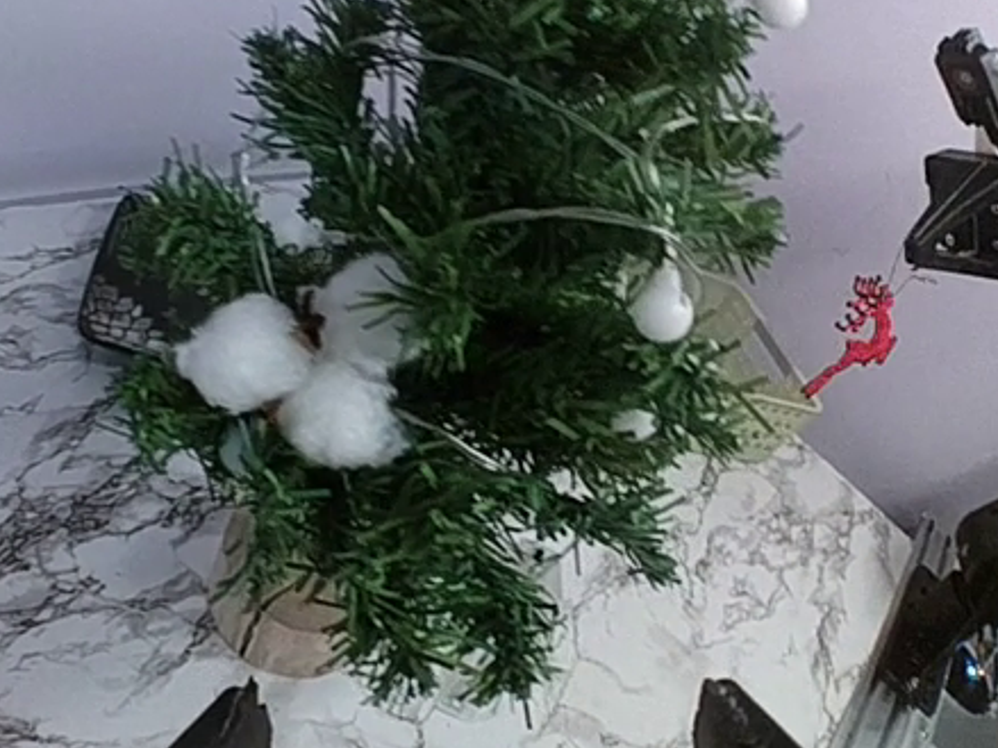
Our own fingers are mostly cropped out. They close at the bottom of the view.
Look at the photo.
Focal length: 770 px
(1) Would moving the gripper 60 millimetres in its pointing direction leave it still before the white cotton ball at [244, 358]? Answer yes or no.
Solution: Yes
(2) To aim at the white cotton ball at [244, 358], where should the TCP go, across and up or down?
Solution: Needs 57 millimetres to the left and 4 millimetres up to point at the white cotton ball at [244, 358].
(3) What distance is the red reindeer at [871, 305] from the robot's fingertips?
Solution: 372 millimetres, roughly.
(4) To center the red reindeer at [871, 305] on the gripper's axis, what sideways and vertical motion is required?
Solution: The alignment correction needed for the red reindeer at [871, 305] in the gripper frame is 219 millimetres to the right and 63 millimetres down.
